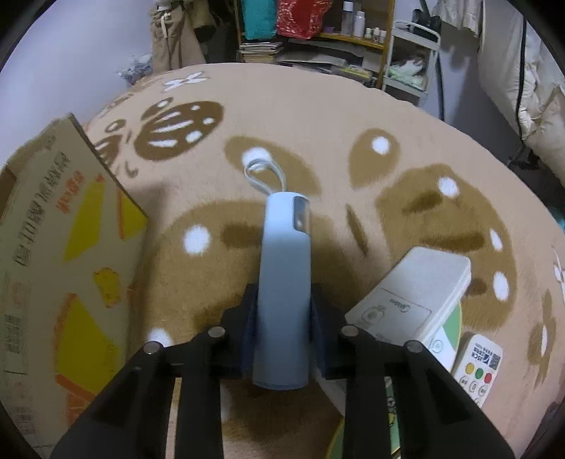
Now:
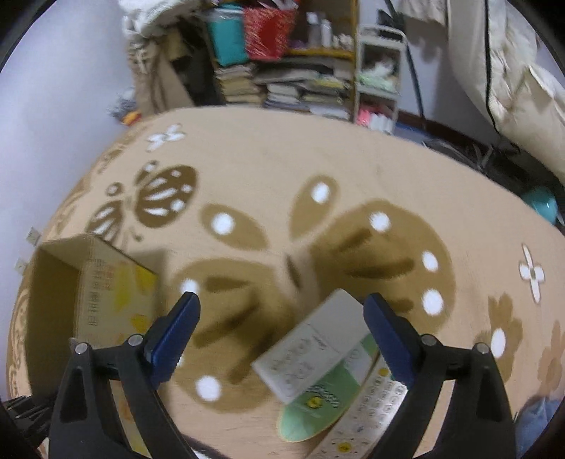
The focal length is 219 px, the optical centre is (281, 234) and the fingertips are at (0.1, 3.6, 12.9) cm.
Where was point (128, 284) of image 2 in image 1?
[101, 212]
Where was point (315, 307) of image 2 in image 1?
[387, 272]
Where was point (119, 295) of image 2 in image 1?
[81, 225]
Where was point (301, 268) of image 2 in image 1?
[365, 223]
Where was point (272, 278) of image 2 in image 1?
[328, 231]
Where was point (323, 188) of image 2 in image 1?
[384, 141]
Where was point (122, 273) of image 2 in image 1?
[95, 192]
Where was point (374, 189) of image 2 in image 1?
[435, 155]
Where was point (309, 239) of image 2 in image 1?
[374, 190]
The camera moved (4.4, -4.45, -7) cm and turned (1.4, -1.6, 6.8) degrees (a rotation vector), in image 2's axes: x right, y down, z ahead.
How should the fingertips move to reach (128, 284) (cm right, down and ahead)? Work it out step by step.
Same point in image 1: (101, 212)
Lens distortion: too large to triangulate
Depth by eye ≈ 16.7 cm
Right of the camera ≈ -14.6 cm
Down from the camera ≈ 4.7 cm
Offset = (right, down, depth) - fingertips = (-14.6, 4.7, 16.7) - (0.1, 3.6, 12.9) = (-14.7, 1.1, 3.8) cm
Between the fingers? no
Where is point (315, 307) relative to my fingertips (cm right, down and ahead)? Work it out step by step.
Same point in image 1: (387, 272)
Lens distortion: too large to triangulate
Depth by eye ≈ 19.5 cm
Right of the camera ≈ 3.2 cm
Down from the camera ≈ 6.8 cm
Offset = (right, down, depth) - fingertips = (3.2, 6.8, 19.5) - (0.1, 3.6, 12.9) = (3.1, 3.2, 6.6) cm
Between the fingers? no
